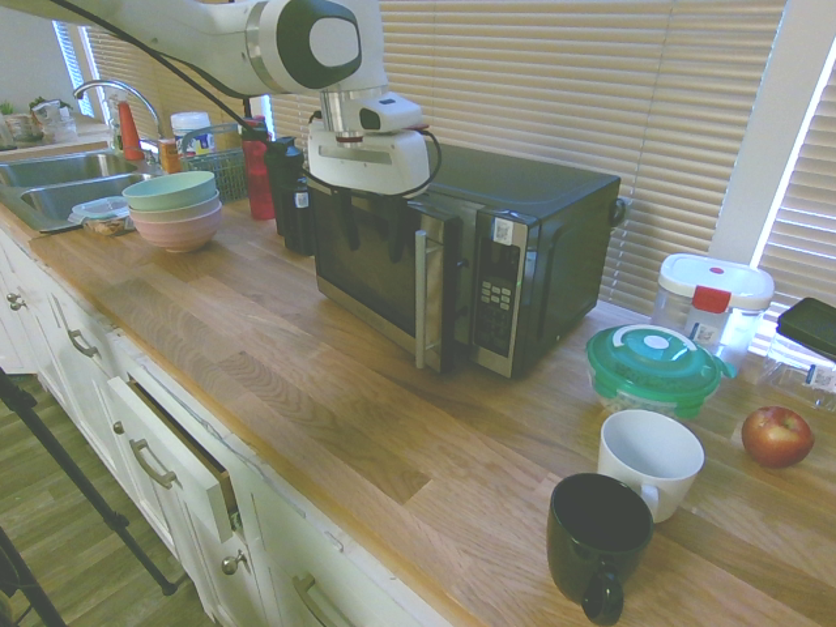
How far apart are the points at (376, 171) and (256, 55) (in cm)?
18.6
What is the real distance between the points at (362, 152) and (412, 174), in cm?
8.5
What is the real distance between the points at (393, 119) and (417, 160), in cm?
5.4
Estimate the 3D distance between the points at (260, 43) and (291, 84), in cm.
4.6
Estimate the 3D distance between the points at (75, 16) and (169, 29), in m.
0.146
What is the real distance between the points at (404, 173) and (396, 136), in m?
0.042
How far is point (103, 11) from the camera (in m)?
0.384
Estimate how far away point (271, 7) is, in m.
0.503
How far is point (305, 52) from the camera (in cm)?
51.0
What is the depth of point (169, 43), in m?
0.519
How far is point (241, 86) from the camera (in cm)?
58.1
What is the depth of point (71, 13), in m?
0.375
